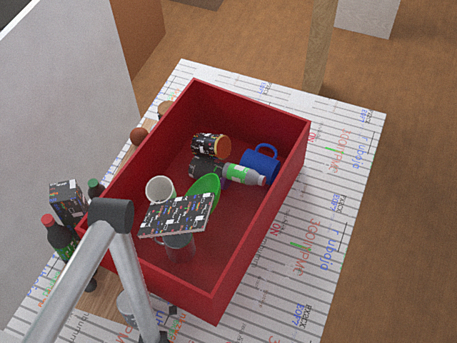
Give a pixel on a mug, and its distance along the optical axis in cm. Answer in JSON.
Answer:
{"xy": [262, 163], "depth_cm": 149.2}

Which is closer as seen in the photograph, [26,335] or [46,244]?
[26,335]

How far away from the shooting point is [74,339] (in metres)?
1.29

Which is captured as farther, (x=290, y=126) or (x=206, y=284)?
(x=290, y=126)

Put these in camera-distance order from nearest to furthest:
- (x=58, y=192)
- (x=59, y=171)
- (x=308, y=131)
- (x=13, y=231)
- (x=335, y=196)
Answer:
(x=58, y=192)
(x=308, y=131)
(x=335, y=196)
(x=13, y=231)
(x=59, y=171)

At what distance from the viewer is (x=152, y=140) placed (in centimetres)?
141.3

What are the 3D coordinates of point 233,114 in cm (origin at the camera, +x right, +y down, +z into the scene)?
(1.5, -18.3, 155.4)

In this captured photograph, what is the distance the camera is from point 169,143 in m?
1.53

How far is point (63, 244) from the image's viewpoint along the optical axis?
129.9 centimetres

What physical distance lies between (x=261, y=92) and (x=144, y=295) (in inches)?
39.83

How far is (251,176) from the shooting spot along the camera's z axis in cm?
140.0

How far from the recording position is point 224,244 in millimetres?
1429

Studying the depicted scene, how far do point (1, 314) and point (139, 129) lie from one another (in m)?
0.87

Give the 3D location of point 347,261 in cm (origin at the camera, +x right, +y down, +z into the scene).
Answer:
(55.8, 42.1, 226.8)

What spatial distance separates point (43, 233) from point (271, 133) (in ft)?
3.23

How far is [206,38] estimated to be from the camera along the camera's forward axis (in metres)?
3.17

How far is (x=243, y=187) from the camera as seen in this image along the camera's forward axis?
1.54 meters

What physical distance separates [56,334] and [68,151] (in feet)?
4.12

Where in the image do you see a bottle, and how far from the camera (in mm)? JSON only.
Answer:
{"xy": [59, 238], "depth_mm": 1283}
